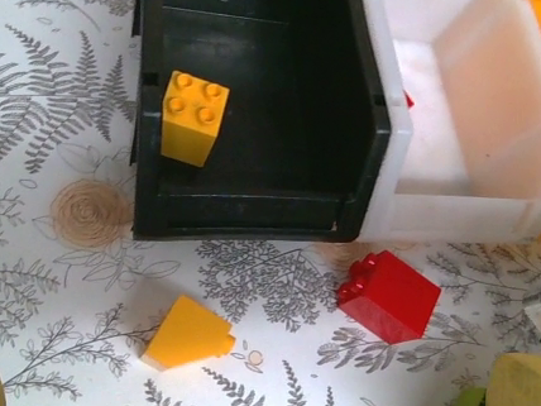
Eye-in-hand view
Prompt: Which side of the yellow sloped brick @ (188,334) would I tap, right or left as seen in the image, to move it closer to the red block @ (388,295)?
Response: Left

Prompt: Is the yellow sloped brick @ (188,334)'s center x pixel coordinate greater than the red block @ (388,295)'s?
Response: No

